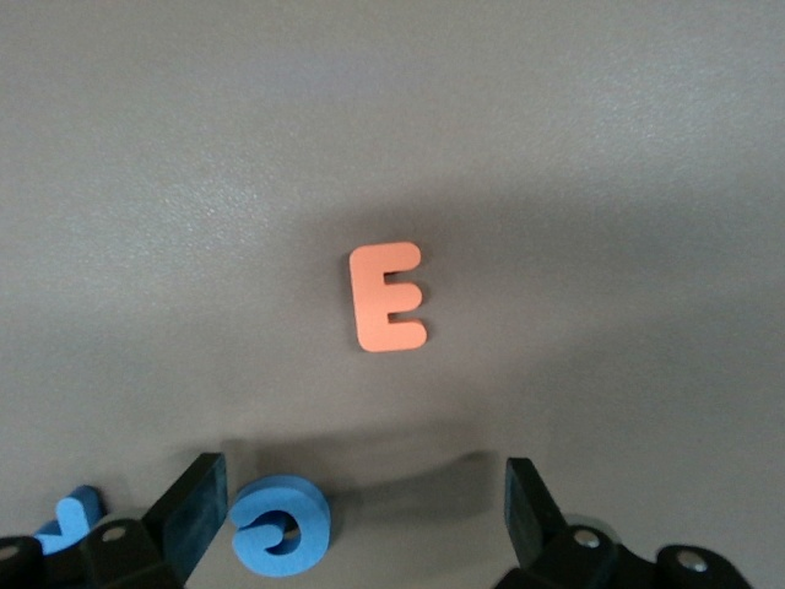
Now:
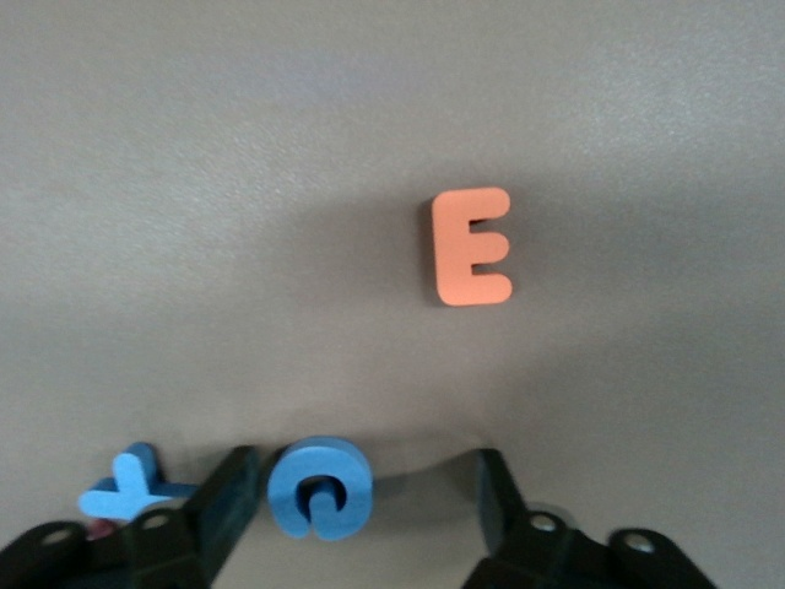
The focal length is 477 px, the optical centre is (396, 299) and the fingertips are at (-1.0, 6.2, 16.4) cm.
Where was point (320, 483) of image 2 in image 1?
[276, 520]
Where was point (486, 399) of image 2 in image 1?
[413, 437]
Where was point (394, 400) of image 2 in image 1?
[326, 439]
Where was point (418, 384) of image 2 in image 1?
[348, 424]
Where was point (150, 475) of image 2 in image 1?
[93, 517]
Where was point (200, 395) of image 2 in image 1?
[142, 440]
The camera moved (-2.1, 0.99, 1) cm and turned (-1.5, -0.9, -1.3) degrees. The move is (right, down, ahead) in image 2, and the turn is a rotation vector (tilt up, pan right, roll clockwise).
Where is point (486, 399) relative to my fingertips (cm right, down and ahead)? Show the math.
In image 1: (413, 437)
Lens distortion: small
Corrected for the turn = (413, 437) rotated by (1.5, 0.9, 1.3) degrees = (417, 424)
Disparity in x = 417 - 486 = -69 px
Pixels from centre = 417 - 396 = 21 px
Depth = (focal length × move right - pixels from centre × move ahead) / disparity = (477 × (-2.1) - 21 × 1) / (-69) = (-1001.7 - 21) / (-69) = -1022.7 / (-69) = 14.8 cm
Right of the camera = (x - centre x) × depth / focal length = (486 - 396) × 14.8 / 477 = 2.8 cm
Down from the camera = (y - centre y) × depth / focal length = (399 - 299) × 14.8 / 477 = 3.1 cm
From the fingertips = (right, down, depth) - fingertips = (2.8, 3.1, 14.8) - (-1.0, 6.2, 16.4) = (3.8, -3.1, -1.6) cm
Between the fingers? no
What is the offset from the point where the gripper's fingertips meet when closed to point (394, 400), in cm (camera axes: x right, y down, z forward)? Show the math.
In image 1: (326, 439)
Lens distortion: small
Corrected for the turn = (326, 439) rotated by (1.5, 0.9, 1.3) degrees = (331, 424)
Disparity in x = 331 - 394 = -63 px
Pixels from centre = 331 - 396 = -65 px
Depth = (focal length × move right - pixels from centre × move ahead) / disparity = (477 × (-2.1) - (-65) × 1) / (-63) = (-1001.7 - (-65)) / (-63) = -936.7 / (-63) = 14.9 cm
Right of the camera = (x - centre x) × depth / focal length = (394 - 396) × 14.9 / 477 = -0.1 cm
Down from the camera = (y - centre y) × depth / focal length = (400 - 299) × 14.9 / 477 = 3.2 cm
From the fingertips = (right, down, depth) - fingertips = (-0.1, 3.2, 14.9) - (-1.0, 6.2, 16.4) = (0.9, -3.0, -1.5) cm
Between the fingers? no
